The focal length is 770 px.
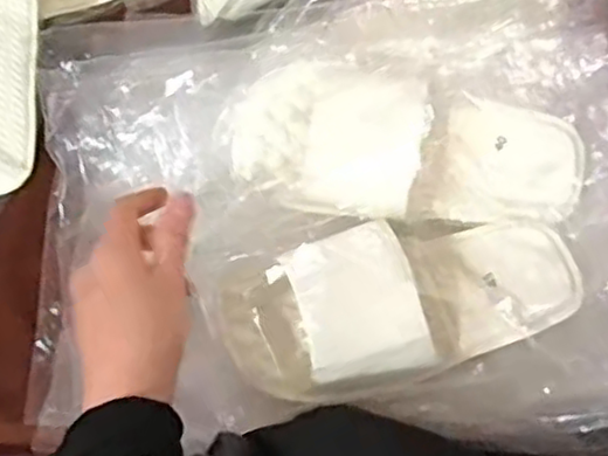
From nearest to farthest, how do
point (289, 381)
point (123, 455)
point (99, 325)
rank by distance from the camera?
point (123, 455)
point (99, 325)
point (289, 381)

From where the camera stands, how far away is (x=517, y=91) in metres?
0.525

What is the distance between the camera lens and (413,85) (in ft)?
1.556

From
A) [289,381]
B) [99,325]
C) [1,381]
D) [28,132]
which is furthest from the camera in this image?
[28,132]

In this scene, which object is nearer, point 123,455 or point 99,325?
point 123,455

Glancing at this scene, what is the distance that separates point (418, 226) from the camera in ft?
1.641

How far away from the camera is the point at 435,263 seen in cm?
49.8

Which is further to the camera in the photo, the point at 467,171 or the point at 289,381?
the point at 467,171

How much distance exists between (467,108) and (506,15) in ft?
0.245

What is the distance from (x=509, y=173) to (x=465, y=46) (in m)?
0.094

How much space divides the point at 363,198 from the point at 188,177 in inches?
5.26

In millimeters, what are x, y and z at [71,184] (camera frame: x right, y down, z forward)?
(-159, -30, 531)

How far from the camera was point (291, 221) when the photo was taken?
20.35 inches

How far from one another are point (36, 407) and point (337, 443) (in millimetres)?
188

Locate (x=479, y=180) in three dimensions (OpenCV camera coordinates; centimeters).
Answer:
(11.7, -3.1, 51.3)

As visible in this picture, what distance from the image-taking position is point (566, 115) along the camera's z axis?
1.743ft

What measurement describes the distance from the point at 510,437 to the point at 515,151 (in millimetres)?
188

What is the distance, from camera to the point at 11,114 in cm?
55.8

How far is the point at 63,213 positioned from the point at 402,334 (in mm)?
247

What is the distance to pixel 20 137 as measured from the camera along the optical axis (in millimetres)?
558

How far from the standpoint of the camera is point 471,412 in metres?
0.459

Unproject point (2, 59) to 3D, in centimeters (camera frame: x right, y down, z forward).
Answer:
(-22.0, -12.3, 56.5)

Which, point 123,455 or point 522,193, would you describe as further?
point 522,193
